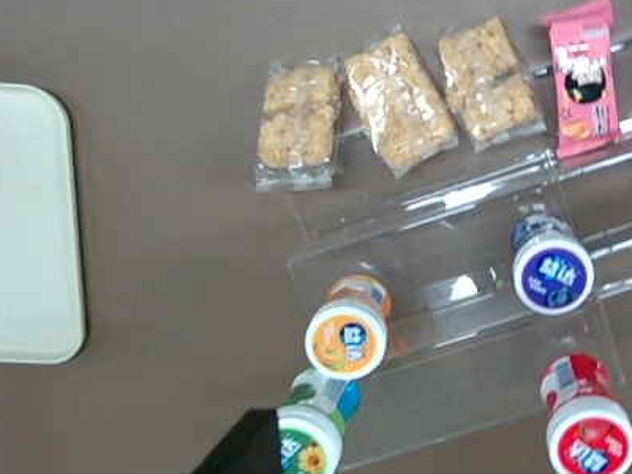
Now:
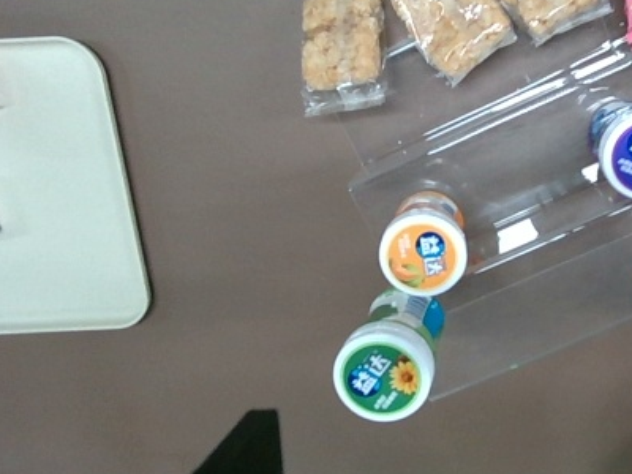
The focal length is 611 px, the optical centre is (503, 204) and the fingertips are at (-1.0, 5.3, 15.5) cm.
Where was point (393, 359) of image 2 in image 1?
[303, 443]
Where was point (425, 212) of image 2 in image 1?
[353, 304]
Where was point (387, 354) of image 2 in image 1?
[298, 438]
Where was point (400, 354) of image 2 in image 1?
[310, 439]
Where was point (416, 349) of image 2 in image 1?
[325, 435]
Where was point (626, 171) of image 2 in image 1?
[533, 288]
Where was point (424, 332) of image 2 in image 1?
[336, 417]
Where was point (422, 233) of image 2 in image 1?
[347, 323]
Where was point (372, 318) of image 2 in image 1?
[291, 397]
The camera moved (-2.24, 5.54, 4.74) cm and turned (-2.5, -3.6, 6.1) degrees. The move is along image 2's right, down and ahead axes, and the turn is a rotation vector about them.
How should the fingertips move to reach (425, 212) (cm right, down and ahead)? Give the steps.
In image 1: (353, 304)
Lens distortion: small
Corrected for the turn = (353, 304) rotated by (2.5, 3.6, -6.1) degrees = (404, 289)
Parallax in y = 289 - 212 = 77 px
Pixels from centre = 289 - 204 = 85 px
Depth = (focal length × move down - pixels from centre × move ahead) / parallax = (611 × 5.54 - 85 × 4.74) / 77 = (3384.94 - 402.9) / 77 = 2982.04 / 77 = 38.7 cm
Right of the camera = (x - centre x) × depth / focal length = (425 - 503) × 38.7 / 611 = -4.9 cm
Down from the camera = (y - centre y) × depth / focal length = (212 - 204) × 38.7 / 611 = 0.5 cm
From the fingertips = (right, down, depth) - fingertips = (-4.9, 0.5, 38.7) - (-1.0, 5.3, 15.5) = (-3.9, -4.8, 23.2) cm
Is that point where the fingertips would close? no
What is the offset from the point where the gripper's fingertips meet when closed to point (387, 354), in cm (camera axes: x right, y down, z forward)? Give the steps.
In image 1: (298, 438)
Lens distortion: small
Corrected for the turn = (298, 438) rotated by (2.5, 3.6, -6.1) degrees = (366, 422)
Parallax in y = 422 - 354 = 68 px
Pixels from centre = 422 - 204 = 218 px
Depth = (focal length × move down - pixels from centre × move ahead) / parallax = (611 × 5.54 - 218 × 4.74) / 68 = (3384.94 - 1033.32) / 68 = 2351.62 / 68 = 34.6 cm
Right of the camera = (x - centre x) × depth / focal length = (387 - 503) × 34.6 / 611 = -6.6 cm
Down from the camera = (y - centre y) × depth / focal length = (354 - 204) × 34.6 / 611 = 8.5 cm
From the fingertips = (right, down, depth) - fingertips = (-6.6, 8.5, 34.6) - (-1.0, 5.3, 15.5) = (-5.6, 3.2, 19.1) cm
Is that point where the fingertips would close? no
